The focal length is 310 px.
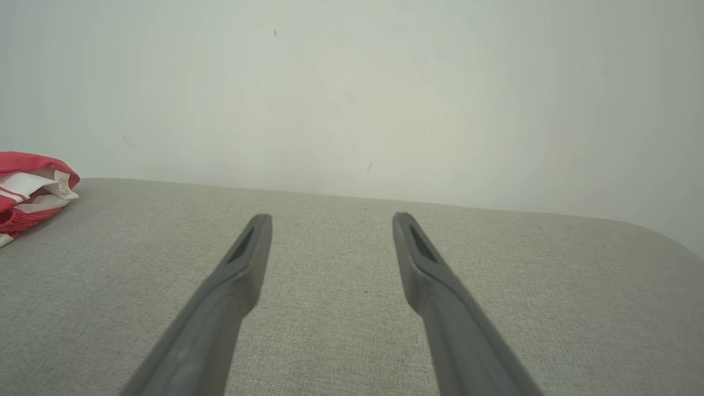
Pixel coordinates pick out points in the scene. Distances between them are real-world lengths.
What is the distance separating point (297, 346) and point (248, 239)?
0.16m

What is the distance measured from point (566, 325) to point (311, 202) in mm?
312

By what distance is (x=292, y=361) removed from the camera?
0.696 ft

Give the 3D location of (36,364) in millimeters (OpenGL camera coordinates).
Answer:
(-225, -120, -202)

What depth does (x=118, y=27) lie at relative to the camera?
548 millimetres

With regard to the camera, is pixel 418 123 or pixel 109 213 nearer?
pixel 109 213

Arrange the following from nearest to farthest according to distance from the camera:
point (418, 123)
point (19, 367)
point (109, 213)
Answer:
point (19, 367), point (109, 213), point (418, 123)

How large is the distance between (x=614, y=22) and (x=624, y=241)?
1.076 ft

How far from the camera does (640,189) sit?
0.53m

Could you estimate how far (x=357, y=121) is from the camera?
56.0 centimetres

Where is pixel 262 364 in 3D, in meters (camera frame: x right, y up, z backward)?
(-0.061, -0.114, -0.209)

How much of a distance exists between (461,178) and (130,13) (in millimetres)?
696

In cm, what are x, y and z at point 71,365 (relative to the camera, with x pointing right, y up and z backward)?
(-19.8, -11.9, -20.3)

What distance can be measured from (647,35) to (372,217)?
1.632 feet

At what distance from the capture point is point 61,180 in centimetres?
39.5

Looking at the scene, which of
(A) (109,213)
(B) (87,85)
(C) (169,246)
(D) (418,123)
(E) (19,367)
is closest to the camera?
(E) (19,367)

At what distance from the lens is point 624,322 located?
0.25 m

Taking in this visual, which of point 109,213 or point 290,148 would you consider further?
point 290,148

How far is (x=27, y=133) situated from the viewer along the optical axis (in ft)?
2.22

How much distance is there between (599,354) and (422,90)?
42.7 cm

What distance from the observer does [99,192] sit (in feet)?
1.47

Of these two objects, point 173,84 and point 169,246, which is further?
point 173,84

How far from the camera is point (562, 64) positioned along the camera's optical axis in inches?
18.66
